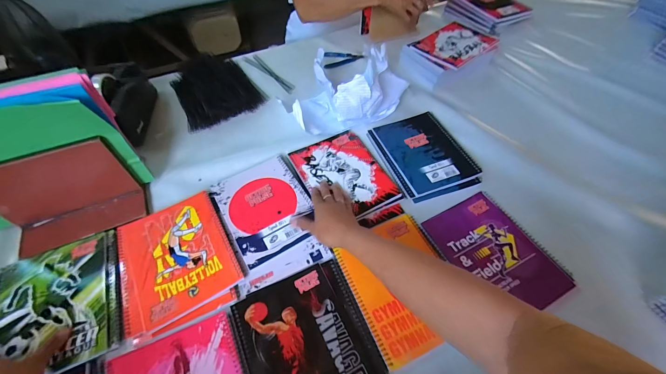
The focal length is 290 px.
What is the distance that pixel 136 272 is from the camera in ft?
1.480

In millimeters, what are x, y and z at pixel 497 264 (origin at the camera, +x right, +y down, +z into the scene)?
(265, 125, 463)

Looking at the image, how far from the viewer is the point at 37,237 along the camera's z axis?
0.493 m

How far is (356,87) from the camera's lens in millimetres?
599

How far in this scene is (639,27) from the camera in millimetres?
879

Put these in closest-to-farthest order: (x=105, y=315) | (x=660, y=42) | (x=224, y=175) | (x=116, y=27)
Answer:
(x=105, y=315), (x=224, y=175), (x=660, y=42), (x=116, y=27)

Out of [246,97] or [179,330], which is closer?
[179,330]

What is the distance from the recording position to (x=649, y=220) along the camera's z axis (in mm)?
512

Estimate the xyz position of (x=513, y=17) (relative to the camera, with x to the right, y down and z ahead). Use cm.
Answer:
(56.2, -52.7, 89.6)

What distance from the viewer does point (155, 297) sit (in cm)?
42.8

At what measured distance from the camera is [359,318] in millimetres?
422

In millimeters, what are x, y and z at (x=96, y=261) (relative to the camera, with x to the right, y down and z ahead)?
(-383, 121, 466)

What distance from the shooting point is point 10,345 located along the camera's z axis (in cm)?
38.9

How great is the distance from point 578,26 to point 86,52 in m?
2.437

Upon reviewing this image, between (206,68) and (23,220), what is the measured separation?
1.507ft

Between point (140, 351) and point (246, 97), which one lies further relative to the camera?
point (246, 97)

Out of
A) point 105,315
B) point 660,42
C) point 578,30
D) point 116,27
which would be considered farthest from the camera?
point 116,27

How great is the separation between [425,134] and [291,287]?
1.401ft

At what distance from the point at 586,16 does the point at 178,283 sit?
62.00 inches

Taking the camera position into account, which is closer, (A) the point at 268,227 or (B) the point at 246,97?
(A) the point at 268,227

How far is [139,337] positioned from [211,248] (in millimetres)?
148

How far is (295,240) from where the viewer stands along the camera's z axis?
0.487 metres

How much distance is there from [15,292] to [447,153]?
2.510 feet
